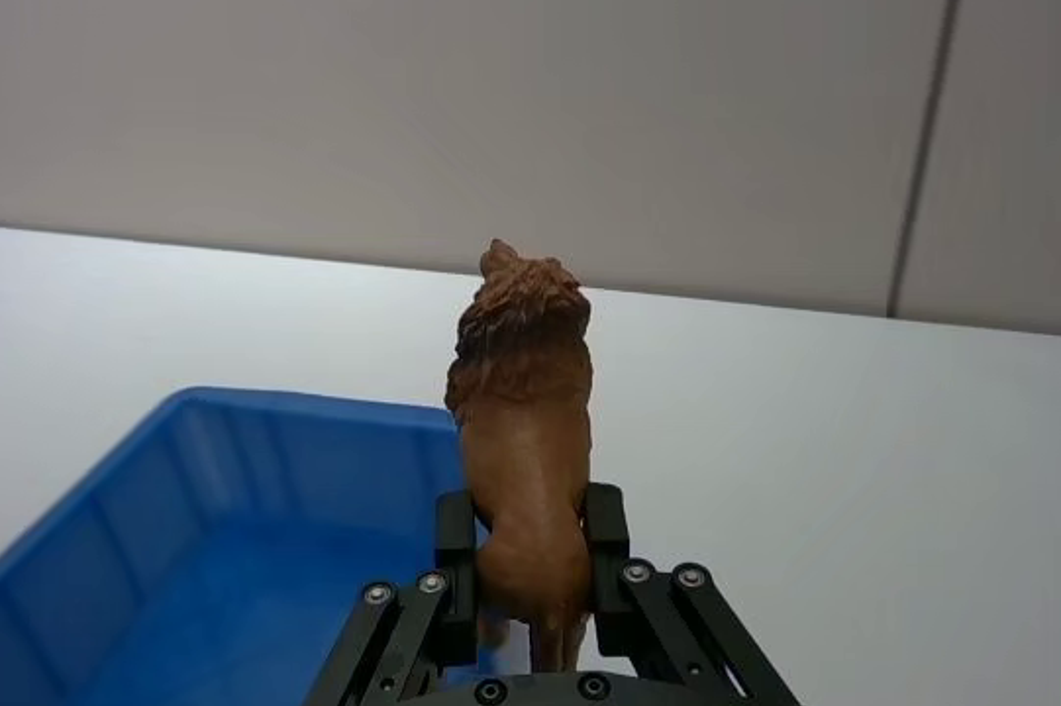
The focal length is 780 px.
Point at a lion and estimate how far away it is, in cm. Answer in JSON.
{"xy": [526, 416], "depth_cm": 16.7}
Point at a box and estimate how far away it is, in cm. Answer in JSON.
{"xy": [116, 552], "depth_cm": 32.1}
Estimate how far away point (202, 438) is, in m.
0.362
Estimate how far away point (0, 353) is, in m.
0.539
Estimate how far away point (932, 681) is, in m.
0.290
